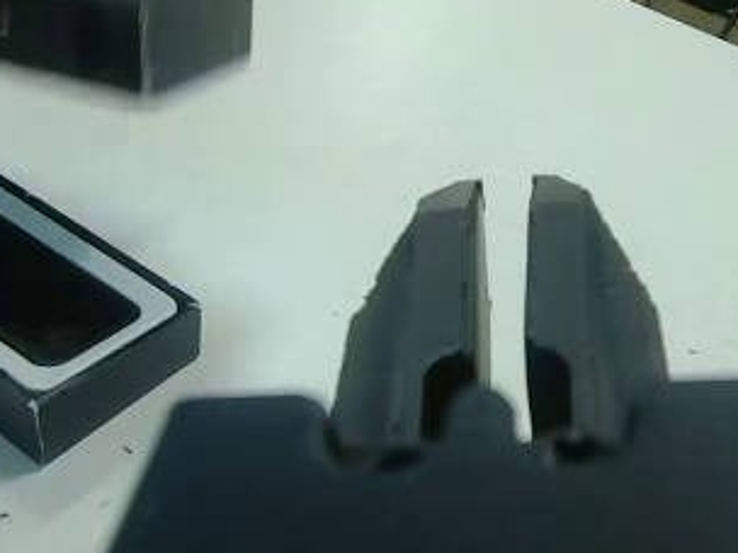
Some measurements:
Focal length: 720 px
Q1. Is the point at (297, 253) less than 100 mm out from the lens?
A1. no

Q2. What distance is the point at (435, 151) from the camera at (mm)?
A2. approximately 338 mm

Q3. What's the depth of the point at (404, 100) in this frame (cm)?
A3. approximately 37.2 cm

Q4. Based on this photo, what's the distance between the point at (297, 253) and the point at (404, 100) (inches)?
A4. approximately 5.5 in

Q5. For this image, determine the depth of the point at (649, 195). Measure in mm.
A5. approximately 342 mm

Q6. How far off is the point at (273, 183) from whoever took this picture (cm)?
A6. approximately 29.7 cm

